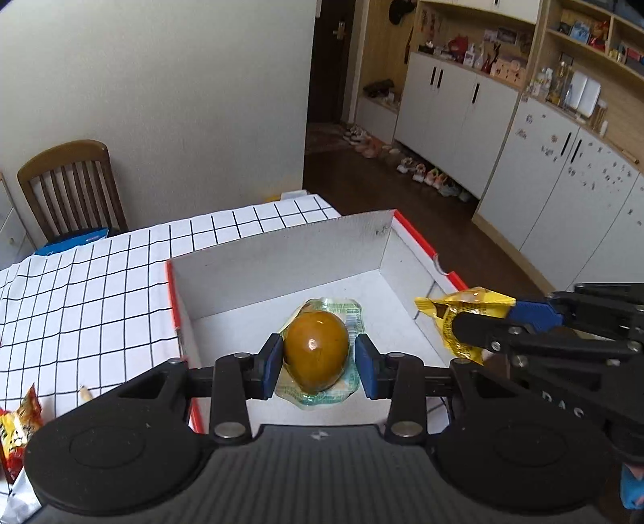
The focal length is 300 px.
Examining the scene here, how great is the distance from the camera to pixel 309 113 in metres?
2.65

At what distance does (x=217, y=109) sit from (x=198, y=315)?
0.89 meters

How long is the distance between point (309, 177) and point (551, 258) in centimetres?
167.8

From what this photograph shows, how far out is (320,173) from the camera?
211.2cm

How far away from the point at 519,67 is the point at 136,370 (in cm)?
218.3

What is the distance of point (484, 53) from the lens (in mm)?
1491

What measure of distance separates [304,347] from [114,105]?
1070 mm

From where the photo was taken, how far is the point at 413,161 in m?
2.20

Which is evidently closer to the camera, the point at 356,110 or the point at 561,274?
the point at 561,274

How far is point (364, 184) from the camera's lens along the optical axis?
2064 millimetres

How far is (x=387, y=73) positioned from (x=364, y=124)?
60.2cm

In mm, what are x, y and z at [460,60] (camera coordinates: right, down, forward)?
(1063, -1554, 1661)

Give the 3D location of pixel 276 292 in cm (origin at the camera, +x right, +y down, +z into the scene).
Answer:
(-5.2, 2.9, 37.1)

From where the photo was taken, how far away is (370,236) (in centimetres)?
37.4

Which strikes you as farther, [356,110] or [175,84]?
[356,110]

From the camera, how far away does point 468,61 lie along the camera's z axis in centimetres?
163.1

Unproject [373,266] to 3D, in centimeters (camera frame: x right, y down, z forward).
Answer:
(7.8, -0.3, 42.0)

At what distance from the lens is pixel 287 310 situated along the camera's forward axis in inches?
14.45

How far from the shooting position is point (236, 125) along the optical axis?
3.311 ft

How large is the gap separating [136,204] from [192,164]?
278 mm

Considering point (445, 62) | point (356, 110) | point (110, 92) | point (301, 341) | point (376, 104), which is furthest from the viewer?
point (356, 110)

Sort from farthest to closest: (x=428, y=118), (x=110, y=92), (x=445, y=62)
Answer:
(x=428, y=118) > (x=445, y=62) > (x=110, y=92)

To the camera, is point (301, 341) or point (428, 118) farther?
point (428, 118)
